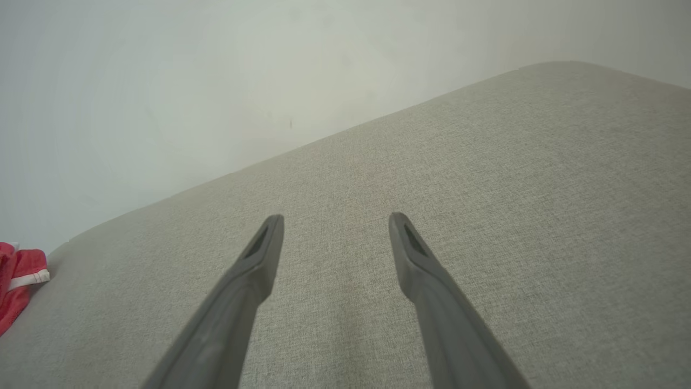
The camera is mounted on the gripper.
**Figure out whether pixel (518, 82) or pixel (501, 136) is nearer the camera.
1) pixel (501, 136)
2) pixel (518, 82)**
1

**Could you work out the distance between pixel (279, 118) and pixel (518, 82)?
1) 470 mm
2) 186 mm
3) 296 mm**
1

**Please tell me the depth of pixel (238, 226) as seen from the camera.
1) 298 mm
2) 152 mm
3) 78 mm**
1

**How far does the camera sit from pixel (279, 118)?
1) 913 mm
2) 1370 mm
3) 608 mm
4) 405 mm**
3

